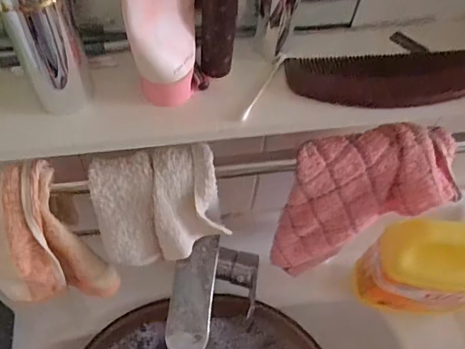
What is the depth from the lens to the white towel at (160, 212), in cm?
39.0
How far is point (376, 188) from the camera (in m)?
0.419
